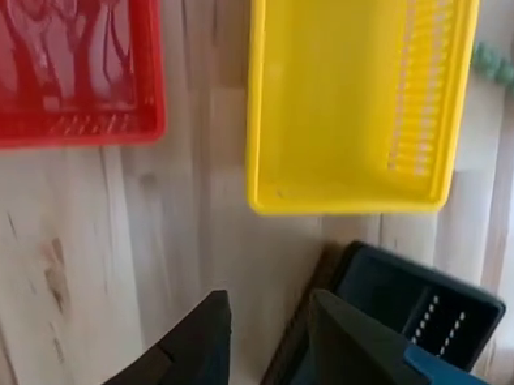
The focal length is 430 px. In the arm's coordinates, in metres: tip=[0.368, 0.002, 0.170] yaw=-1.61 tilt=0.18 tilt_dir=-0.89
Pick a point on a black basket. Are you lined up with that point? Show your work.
Black basket: pixel (422, 313)
Going straight down, the gripper lands at: (211, 200)
Offset right in the picture ≈ 0.153 m
Offset up in the picture ≈ -0.086 m
Picture right, in the arm's axes = (cos(yaw), sin(yaw)) = (cos(-1.61), sin(-1.61)) = (-0.039, -0.999)
Picture up, in the arm's axes = (-sin(yaw), cos(yaw)) = (0.999, -0.039)
Move = offset right × picture right + offset up × picture up = 0.153 × (-0.039, -0.999) + (-0.086) × (0.999, -0.039) = (-0.092, -0.149) m
Target = tip + move = (0.368, 0.002) + (-0.092, -0.149) = (0.276, -0.147) m
Distance to move = √((-0.092)² + (-0.149)²) = 0.175 m
Lined up (within 0.02 m)? 0.175 ≥ 0.02, so no
